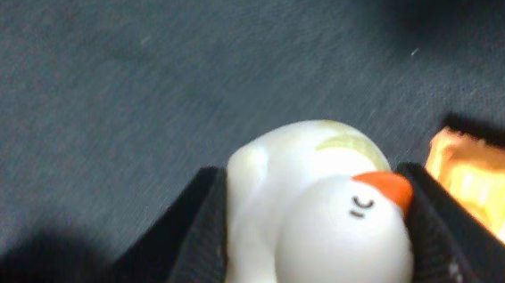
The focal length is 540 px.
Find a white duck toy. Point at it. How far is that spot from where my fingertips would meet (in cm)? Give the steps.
Where the fingertips would meet: at (305, 204), depth ~ 12.4 cm
White duck toy: at (318, 202), depth ~ 10.0 cm
Forward = object depth - fingertip depth = 10.0 - 12.4 = -2.4 cm
Right of the fingertips ~ 0.2 cm
Down from the fingertips ~ -0.6 cm
Straight-line distance = sqrt(forward**2 + right**2 + down**2) = sqrt((-2.4)**2 + 0.2**2 + (-0.6)**2) = 2.5 cm
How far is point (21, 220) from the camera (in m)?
0.26
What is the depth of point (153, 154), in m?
0.25
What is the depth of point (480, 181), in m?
0.22
